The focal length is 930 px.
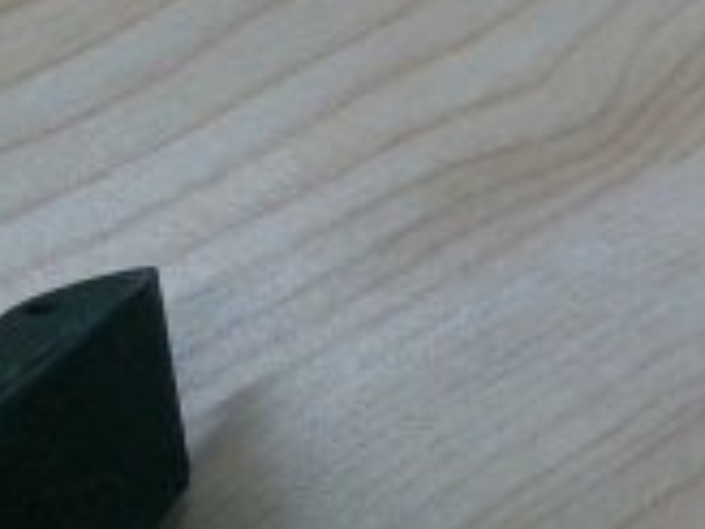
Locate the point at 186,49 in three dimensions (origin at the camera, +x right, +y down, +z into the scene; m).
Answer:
(-0.020, -0.027, 0.125)

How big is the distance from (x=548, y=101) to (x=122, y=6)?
0.187ft

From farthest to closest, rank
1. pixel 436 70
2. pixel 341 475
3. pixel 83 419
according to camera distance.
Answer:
pixel 436 70, pixel 341 475, pixel 83 419

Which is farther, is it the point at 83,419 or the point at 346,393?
the point at 346,393

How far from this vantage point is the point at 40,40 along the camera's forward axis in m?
0.129

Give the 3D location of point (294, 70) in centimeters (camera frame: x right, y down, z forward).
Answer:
(-0.6, -2.4, 12.0)

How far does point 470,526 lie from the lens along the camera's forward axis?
0.091 m

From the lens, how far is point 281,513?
3.76 inches

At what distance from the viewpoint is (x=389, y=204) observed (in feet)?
0.357

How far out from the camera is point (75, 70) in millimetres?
126

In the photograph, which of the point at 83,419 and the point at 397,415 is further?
the point at 397,415

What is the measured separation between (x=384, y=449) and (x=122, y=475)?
27mm

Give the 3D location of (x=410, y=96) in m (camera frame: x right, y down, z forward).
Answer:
(0.007, -0.020, 0.115)

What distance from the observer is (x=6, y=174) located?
0.121m

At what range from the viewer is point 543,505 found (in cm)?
9.0

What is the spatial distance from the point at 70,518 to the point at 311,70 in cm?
6.5

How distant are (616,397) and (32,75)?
0.083 metres

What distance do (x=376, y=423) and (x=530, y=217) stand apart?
1.14 inches

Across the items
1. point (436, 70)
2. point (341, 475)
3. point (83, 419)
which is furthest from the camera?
point (436, 70)

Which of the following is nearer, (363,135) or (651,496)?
(651,496)

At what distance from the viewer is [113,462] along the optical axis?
0.078 m

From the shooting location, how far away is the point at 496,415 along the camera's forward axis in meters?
0.095

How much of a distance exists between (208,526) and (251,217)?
0.115 ft
